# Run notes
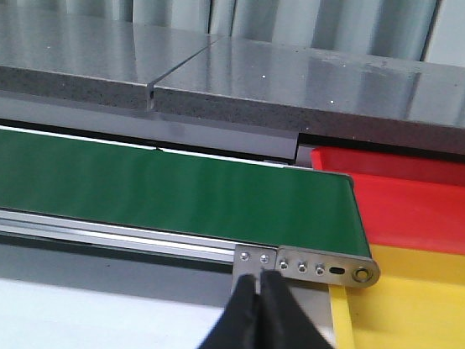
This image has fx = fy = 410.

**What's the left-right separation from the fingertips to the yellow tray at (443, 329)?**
Approximately 15.7 centimetres right.

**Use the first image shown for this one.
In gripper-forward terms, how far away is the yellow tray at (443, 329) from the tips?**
19.7 centimetres forward.

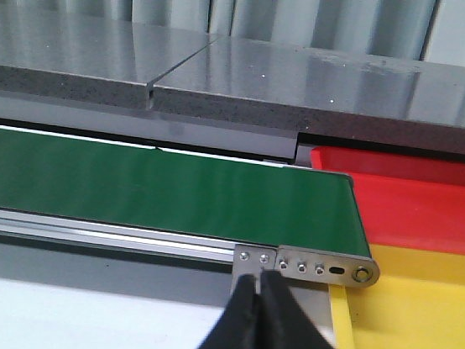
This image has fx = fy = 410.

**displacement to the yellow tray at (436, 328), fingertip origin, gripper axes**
I'd say 15.0 centimetres right, 16.4 centimetres down and 19.7 centimetres forward.

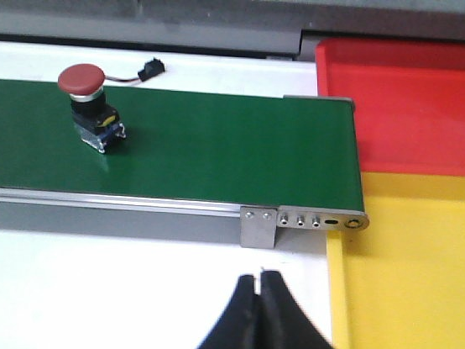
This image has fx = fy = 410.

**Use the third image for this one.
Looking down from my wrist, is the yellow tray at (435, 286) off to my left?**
no

